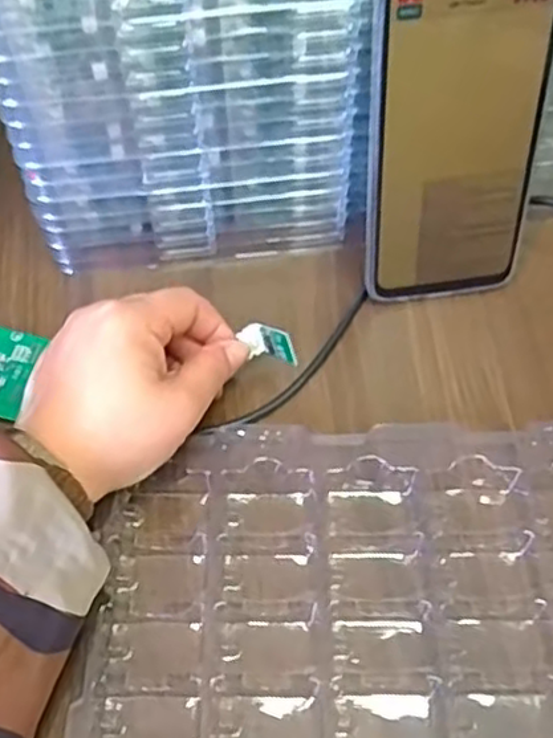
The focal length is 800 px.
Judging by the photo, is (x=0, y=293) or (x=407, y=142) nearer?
(x=407, y=142)

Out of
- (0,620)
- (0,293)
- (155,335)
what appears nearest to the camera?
(0,620)

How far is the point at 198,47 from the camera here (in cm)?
35.8

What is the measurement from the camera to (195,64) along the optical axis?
36.5 cm

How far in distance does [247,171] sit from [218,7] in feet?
0.275

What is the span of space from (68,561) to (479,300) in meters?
0.248

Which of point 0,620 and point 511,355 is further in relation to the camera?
point 511,355

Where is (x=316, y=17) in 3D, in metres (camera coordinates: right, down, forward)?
(0.017, -0.148, 0.359)

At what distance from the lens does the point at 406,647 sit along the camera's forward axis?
0.316m

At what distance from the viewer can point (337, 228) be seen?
439 millimetres

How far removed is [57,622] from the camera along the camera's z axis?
0.281 meters

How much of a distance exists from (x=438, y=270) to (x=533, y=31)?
11.2cm

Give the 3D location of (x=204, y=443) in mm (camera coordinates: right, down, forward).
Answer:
(-33, 35, 372)

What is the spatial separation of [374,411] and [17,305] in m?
0.192

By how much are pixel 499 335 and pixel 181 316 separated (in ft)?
0.532

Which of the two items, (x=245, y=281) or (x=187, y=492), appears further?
(x=245, y=281)

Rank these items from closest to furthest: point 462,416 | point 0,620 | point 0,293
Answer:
point 0,620, point 462,416, point 0,293

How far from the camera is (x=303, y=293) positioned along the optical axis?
424 millimetres

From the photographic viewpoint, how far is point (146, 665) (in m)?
0.314

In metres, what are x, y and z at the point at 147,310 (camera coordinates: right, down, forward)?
(-0.054, -0.024, 0.340)

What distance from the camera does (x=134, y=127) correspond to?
384mm

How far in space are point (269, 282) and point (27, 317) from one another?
0.126m

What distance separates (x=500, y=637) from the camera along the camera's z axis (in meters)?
0.319
